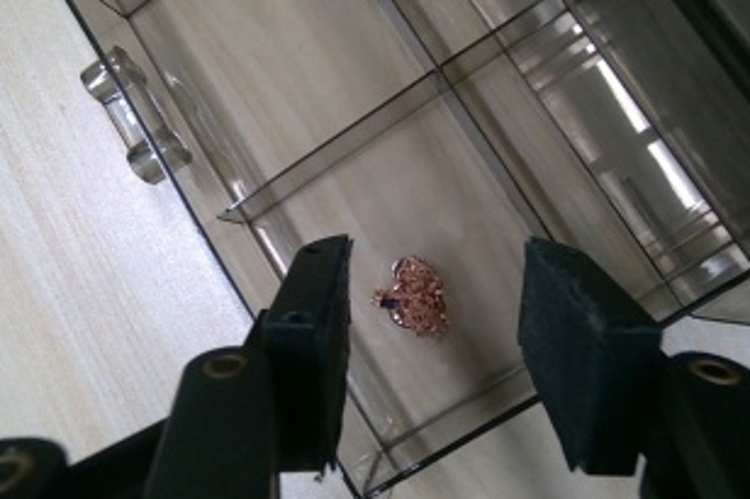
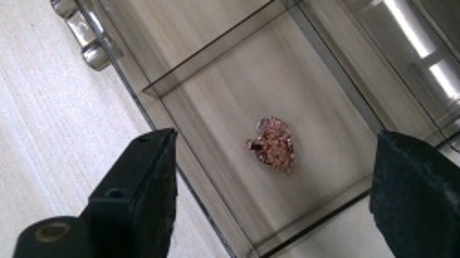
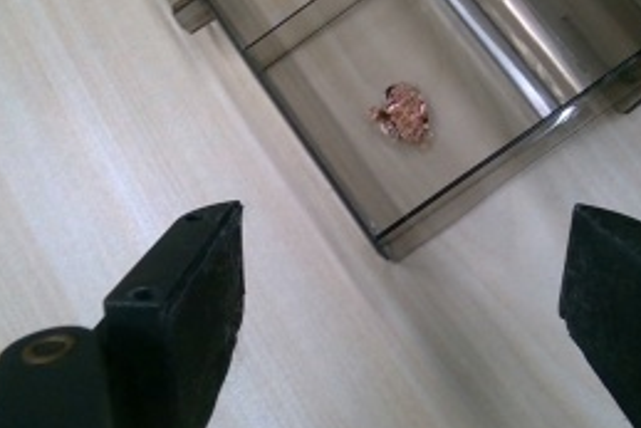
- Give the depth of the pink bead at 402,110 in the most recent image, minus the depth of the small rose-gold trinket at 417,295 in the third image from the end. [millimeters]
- 36 millimeters.
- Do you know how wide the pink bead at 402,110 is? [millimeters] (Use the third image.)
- About 18 millimeters.
